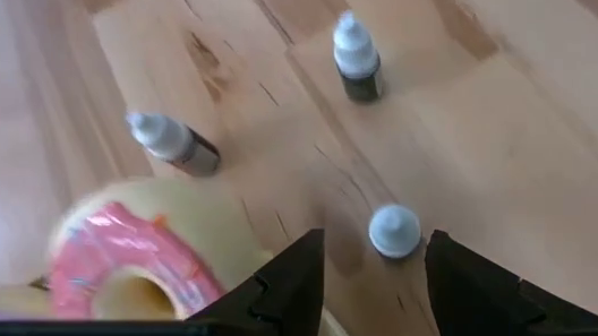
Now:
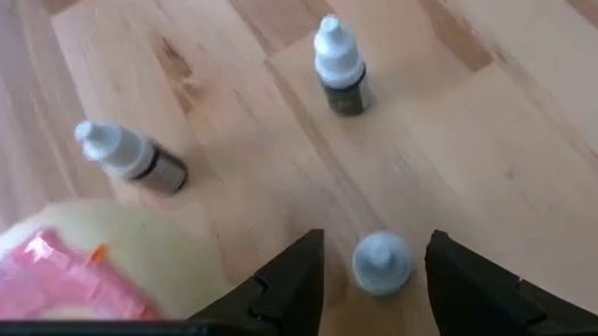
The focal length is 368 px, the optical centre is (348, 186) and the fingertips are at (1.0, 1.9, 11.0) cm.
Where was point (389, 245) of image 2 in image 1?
[400, 216]
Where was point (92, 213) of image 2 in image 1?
[149, 190]
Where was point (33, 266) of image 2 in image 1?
[104, 233]
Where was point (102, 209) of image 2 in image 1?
[158, 187]
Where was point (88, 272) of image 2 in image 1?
[151, 238]
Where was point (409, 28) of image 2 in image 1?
[420, 22]
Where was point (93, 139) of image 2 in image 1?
[143, 128]
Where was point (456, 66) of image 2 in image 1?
[464, 56]
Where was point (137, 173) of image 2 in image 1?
[180, 157]
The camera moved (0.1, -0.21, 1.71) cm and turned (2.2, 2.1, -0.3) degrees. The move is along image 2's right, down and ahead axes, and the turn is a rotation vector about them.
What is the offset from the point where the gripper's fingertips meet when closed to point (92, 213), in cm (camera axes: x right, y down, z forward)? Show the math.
In image 1: (149, 190)
Lens distortion: small
With the camera's turn undone = (149, 190) rotated by (-2.2, -2.1, 0.3) degrees = (131, 203)
Shift in x = 131 - 92 = 39 px
Pixels from centre = 131 - 348 = -217 px
Depth = (focal length * move right - pixels from centre * move ahead) / shift = (368 * 0.1 - (-217) * 1.71) / 39 = (36.8 - (-371.07)) / 39 = 407.87 / 39 = 10.5 cm
Right of the camera = (x - centre x) * depth / focal length = (92 - 348) * 10.5 / 368 = -7.3 cm
Down from the camera = (y - centre y) * depth / focal length = (213 - 186) * 10.5 / 368 = 0.8 cm
Offset = (right, down, depth) - fingertips = (-7.3, 0.8, 10.5) - (1.0, 1.9, 11.0) = (-8.3, -1.1, -0.5) cm
Would the fingertips close on that exact spot? no
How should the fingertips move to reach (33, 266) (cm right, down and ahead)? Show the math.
In image 1: (104, 233)
Lens distortion: small
With the camera's turn undone = (104, 233) rotated by (-2.2, -2.1, 0.3) degrees = (82, 247)
Shift in x = 82 - 33 = 49 px
Pixels from centre = 82 - 348 = -266 px
Depth = (focal length * move right - pixels from centre * move ahead) / shift = (368 * 0.1 - (-266) * 1.71) / 49 = (36.8 - (-454.86)) / 49 = 491.66 / 49 = 10.0 cm
Right of the camera = (x - centre x) * depth / focal length = (33 - 348) * 10.0 / 368 = -8.6 cm
Down from the camera = (y - centre y) * depth / focal length = (266 - 186) * 10.0 / 368 = 2.2 cm
Offset = (right, down, depth) - fingertips = (-8.6, 2.2, 10.0) - (1.0, 1.9, 11.0) = (-9.6, 0.3, -1.0) cm
Would the fingertips close on that exact spot? no
